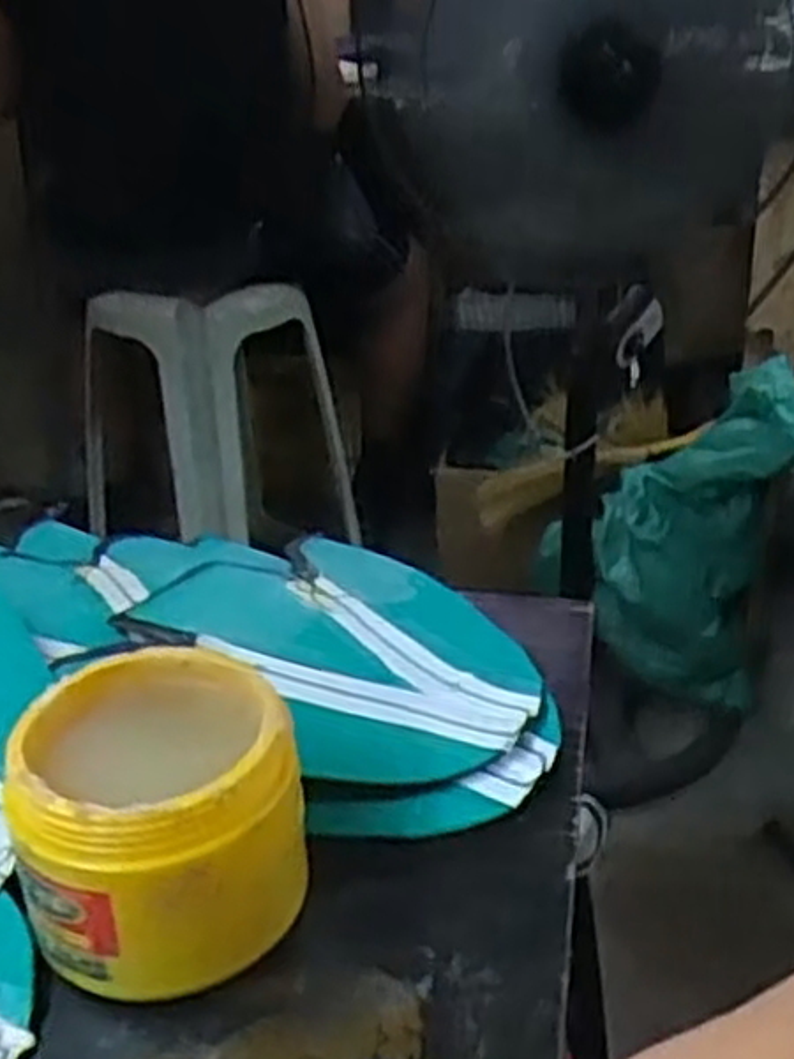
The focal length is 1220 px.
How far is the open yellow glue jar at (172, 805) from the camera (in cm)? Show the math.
Edges: (154, 646), (154, 1001)
Real size ~ 12.3 cm
Size in pixels = 1001 - 646 = 355 px
Depth = focal length * real size / size in pixels = 1220 * 12.3 / 355 = 42.3 cm
